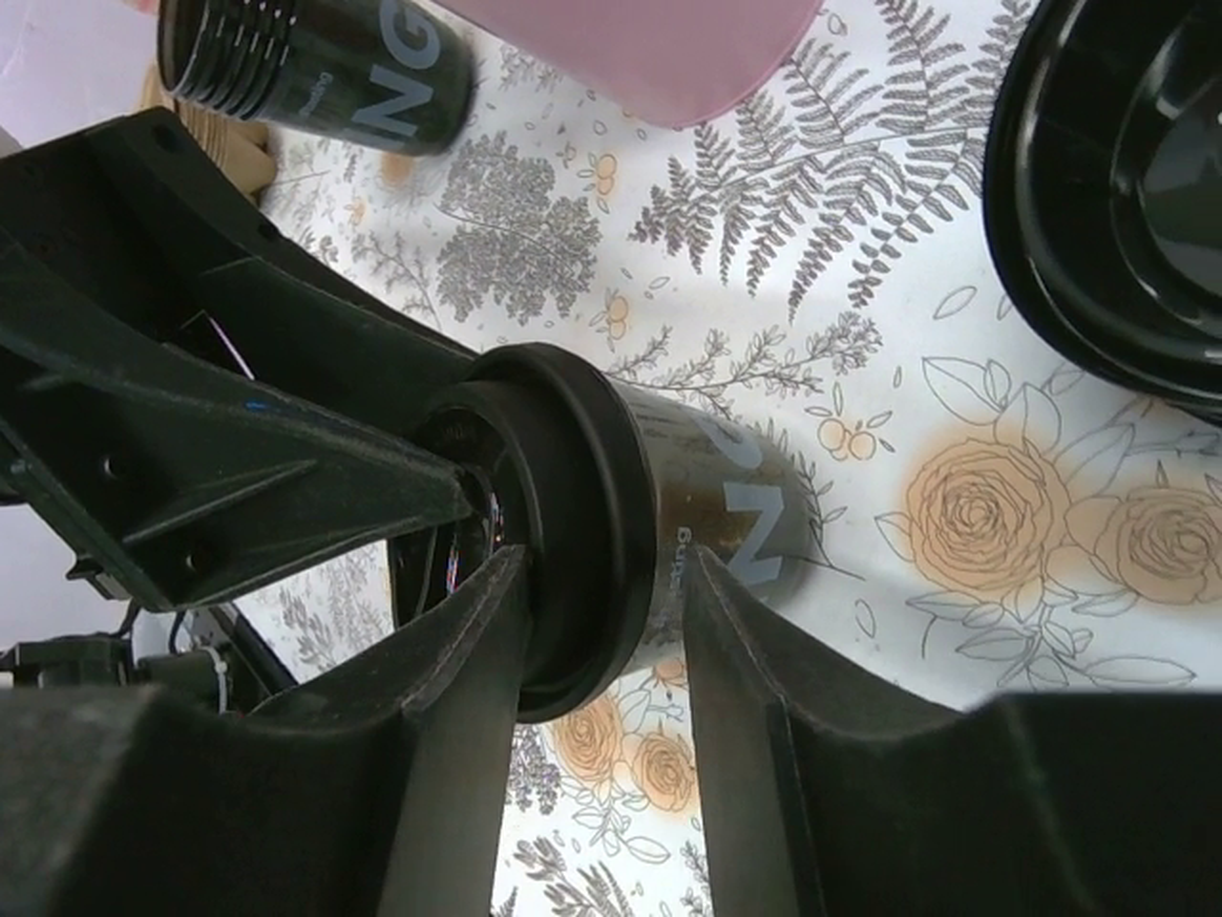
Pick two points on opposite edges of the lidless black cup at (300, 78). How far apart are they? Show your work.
True size ≈ 13.5 cm
Endpoints: (161, 78), (472, 78)
Size in pixels = 472 - 161 = 311 px
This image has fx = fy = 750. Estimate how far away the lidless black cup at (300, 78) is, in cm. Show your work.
Distance = focal length * true size / size in pixels = 750 * 13.5 / 311 = 32.6 cm
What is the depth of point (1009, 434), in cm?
19.0
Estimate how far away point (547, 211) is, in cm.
32.6
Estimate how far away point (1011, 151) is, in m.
0.125
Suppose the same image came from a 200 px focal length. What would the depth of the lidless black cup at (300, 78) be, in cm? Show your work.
Distance = focal length * true size / size in pixels = 200 * 13.5 / 311 = 8.7 cm
